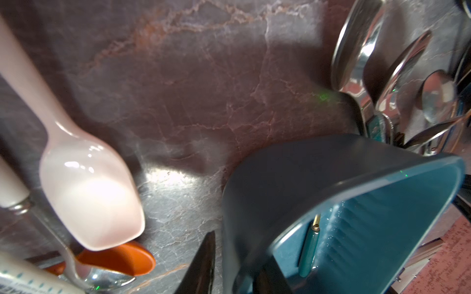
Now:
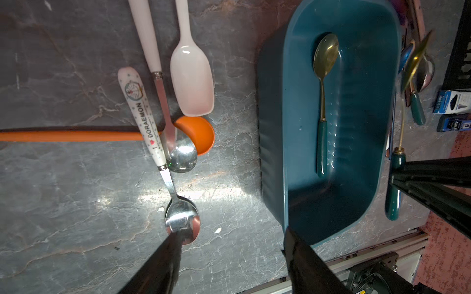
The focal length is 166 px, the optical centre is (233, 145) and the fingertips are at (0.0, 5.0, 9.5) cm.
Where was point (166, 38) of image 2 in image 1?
[23, 129]
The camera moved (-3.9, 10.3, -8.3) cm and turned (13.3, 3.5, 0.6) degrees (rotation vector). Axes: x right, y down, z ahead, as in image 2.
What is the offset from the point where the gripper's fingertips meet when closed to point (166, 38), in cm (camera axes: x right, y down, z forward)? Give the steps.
Same point in image 1: (23, 129)
Lens distortion: small
With the camera's turn undone = (23, 129) rotated by (-13.3, -3.5, -0.6) degrees = (-7, 171)
Disparity in x = -7 − 166 = -173 px
Pixels from centre = -7 − 233 = -240 px
Depth = (focal length × move right − pixels from centre × move ahead) / disparity = (166 × (-3.9) − (-240) × (-8.3)) / (-173) = (-647.4 − 1992) / (-173) = -2639.4 / (-173) = 15.3 cm
Right of the camera ≈ -6.2 cm
Down from the camera ≈ -9.3 cm
Offset = (right, down, depth) − fingertips = (-6.2, -9.3, 15.3) − (0.0, 5.0, 9.5) = (-6.2, -14.3, 5.8) cm
If I closed now, would that point be between the fingertips? no
